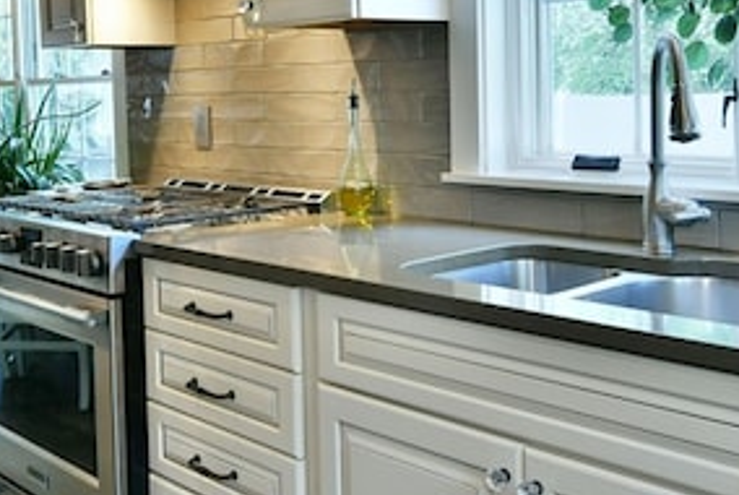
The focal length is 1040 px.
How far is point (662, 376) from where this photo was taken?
1.43 metres

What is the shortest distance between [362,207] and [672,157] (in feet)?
2.49

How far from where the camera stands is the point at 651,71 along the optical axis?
1951 mm

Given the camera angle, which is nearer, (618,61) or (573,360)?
(573,360)

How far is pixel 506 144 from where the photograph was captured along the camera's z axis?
8.03 ft

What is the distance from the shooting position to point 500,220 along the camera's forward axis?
242 centimetres

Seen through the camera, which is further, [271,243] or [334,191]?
[334,191]

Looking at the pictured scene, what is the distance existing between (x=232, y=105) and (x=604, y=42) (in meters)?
1.25

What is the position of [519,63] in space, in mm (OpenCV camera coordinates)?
(352, -433, 2415)

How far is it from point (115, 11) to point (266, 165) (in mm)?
678

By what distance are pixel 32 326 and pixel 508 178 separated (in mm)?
1263

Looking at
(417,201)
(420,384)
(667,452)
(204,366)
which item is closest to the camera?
(667,452)

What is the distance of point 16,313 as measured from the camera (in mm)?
2678

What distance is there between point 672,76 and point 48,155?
2.37 m

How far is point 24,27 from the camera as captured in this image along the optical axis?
419 centimetres

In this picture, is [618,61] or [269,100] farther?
[269,100]

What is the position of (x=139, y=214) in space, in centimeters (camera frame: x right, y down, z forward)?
(-57, -8, 257)

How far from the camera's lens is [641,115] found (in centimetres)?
224

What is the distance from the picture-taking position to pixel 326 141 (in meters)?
2.81

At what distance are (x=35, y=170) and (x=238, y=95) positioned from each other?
839 mm

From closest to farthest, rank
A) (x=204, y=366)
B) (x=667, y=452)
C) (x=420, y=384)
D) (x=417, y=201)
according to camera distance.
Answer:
(x=667, y=452), (x=420, y=384), (x=204, y=366), (x=417, y=201)

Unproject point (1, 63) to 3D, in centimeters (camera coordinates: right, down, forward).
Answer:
(-159, -79, 439)

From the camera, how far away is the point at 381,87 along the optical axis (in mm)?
2659
